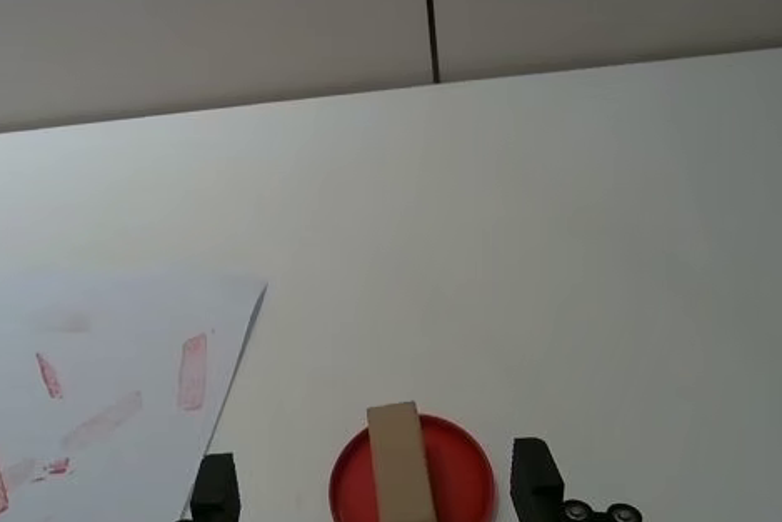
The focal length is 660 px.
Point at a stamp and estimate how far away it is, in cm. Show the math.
Position in the image: (401, 479)
Opposite edges: (376, 484), (429, 475)
Size in pixels = √((429 − 376)² + (484 − 475)²) = 54 px
Physical size ≈ 1.8 cm
Distance = focal length × physical size ÷ size in pixels = 660 × 1.8 ÷ 54 = 22.0 cm
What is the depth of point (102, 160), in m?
0.45
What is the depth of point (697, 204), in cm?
33.6
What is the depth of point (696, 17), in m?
0.40
